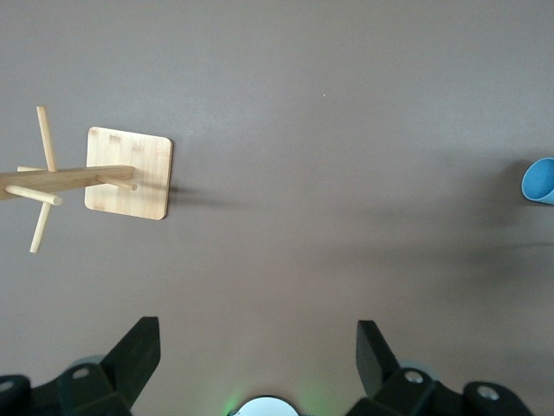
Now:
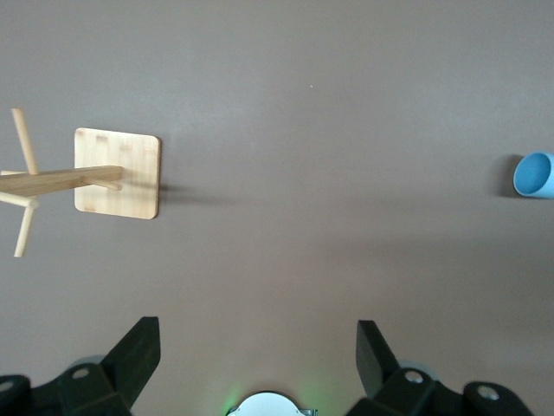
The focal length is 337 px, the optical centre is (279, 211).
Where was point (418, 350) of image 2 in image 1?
[419, 359]
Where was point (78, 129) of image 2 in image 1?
[92, 128]
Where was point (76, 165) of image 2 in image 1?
[88, 164]
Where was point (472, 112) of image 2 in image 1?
[479, 126]
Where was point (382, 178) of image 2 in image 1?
[389, 188]
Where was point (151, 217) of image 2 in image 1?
[159, 217]
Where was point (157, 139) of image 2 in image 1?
[169, 141]
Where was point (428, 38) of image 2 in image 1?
[439, 53]
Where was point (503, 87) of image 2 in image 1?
[510, 104]
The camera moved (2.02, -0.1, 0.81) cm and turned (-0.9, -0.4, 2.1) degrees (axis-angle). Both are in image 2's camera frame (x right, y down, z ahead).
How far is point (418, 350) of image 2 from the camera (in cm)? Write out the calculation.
Same point in image 1: (419, 359)
Lens distortion: small
With the camera's turn undone = (419, 359) rotated by (0.9, 0.4, -2.1) degrees = (426, 348)
Shift in x = 426 − 418 = 8 px, too small to triangulate
Depth ≈ 68.7 cm
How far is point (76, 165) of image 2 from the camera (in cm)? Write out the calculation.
Same point in image 1: (88, 164)
Lens distortion: small
With the camera's turn undone = (88, 164) rotated by (0.9, 0.4, -2.1) degrees = (89, 166)
Shift in x = 89 − 76 = 13 px
Pixels from centre = 89 − 279 = -190 px
Depth = (focal length × move right − pixels from centre × move ahead) ÷ shift = (337 × 2.02 − (-190) × 0.81) ÷ 13 = (680.74 − (-153.9)) ÷ 13 = 834.64 ÷ 13 = 64.2 cm
